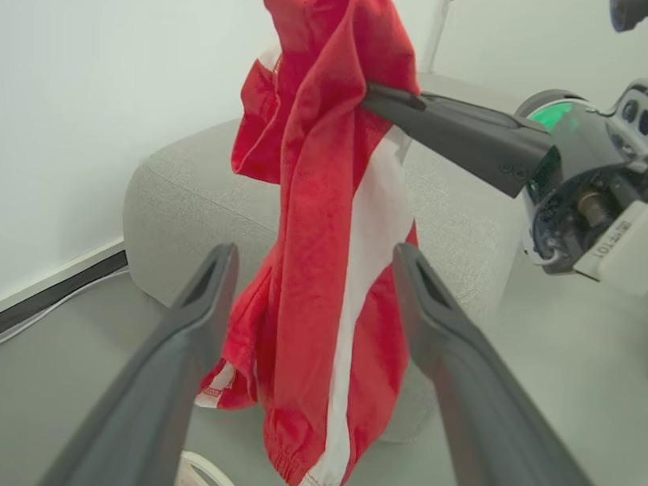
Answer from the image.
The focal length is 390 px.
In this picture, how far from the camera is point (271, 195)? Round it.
49 centimeters from the camera.
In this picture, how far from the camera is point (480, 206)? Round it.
56 centimeters from the camera.
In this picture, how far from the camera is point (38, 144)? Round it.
59 centimeters from the camera.
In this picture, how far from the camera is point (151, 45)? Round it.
65 centimeters from the camera.
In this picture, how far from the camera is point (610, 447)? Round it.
67 centimeters from the camera.
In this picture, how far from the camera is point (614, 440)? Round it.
68 centimeters from the camera.
